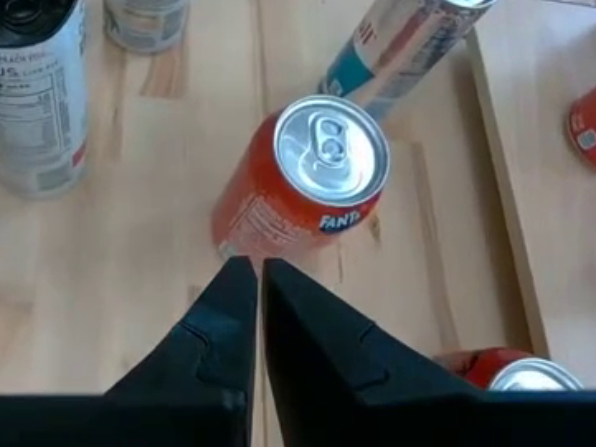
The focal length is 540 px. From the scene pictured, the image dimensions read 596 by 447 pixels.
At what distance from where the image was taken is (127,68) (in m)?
0.352

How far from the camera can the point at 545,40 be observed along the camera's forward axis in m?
0.423

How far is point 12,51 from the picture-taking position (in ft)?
0.566

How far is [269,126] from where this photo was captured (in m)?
0.238

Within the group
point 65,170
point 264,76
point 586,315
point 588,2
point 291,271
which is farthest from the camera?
point 588,2

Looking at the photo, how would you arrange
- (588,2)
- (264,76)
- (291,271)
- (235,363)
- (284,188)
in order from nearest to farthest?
(235,363)
(291,271)
(284,188)
(264,76)
(588,2)

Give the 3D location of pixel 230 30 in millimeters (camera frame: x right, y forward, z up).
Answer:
(-51, 389, 144)

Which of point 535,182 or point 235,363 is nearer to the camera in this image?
point 235,363

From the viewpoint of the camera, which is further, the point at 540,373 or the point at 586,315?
the point at 586,315

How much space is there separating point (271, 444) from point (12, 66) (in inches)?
9.46

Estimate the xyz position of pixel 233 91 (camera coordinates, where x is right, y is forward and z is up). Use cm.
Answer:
(-4.6, 37.4, 9.4)

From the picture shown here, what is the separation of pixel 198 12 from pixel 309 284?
34.7cm

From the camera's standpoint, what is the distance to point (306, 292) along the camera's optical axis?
0.088m

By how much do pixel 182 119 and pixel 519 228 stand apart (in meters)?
0.227

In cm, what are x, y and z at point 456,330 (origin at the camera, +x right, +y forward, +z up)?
(10.1, 37.3, -6.9)

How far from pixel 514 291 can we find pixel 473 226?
0.051 meters

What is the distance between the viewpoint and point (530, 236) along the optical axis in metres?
0.360

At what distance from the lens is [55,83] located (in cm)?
20.1

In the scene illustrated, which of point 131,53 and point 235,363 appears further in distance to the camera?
point 131,53

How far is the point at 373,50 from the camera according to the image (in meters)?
0.325

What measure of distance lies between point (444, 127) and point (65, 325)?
306mm

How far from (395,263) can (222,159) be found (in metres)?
0.135

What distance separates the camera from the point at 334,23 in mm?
424
